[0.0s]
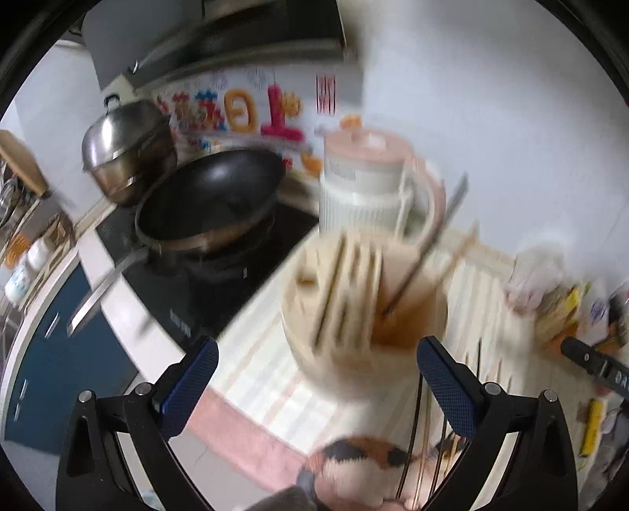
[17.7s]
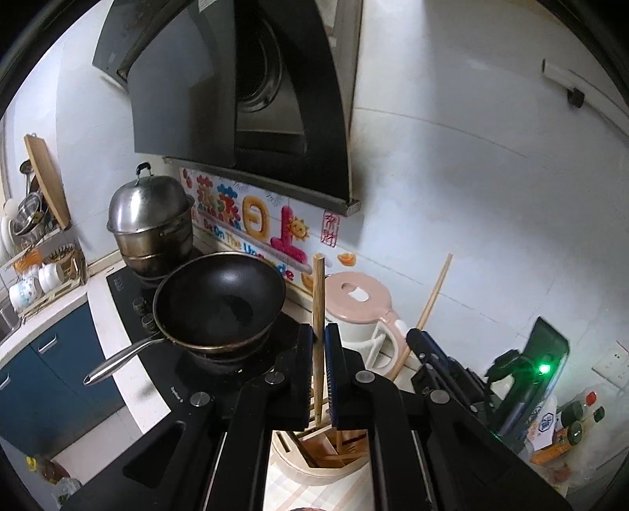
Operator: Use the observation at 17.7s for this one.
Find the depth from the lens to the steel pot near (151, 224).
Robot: 545 mm.
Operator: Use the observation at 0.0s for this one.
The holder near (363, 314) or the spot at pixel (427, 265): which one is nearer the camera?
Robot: The holder near (363, 314).
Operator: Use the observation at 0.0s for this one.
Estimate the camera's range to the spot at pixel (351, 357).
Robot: 157 mm.
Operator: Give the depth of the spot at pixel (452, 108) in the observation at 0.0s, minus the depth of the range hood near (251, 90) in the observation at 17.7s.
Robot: -64 mm.
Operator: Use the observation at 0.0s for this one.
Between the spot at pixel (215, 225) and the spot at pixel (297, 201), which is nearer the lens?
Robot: The spot at pixel (215, 225).
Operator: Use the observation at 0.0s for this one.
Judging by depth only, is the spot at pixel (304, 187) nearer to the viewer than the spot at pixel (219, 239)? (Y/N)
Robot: N.
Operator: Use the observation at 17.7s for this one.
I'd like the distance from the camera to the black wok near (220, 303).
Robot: 591 mm.
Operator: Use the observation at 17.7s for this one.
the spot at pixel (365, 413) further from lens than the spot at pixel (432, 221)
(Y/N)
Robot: N.
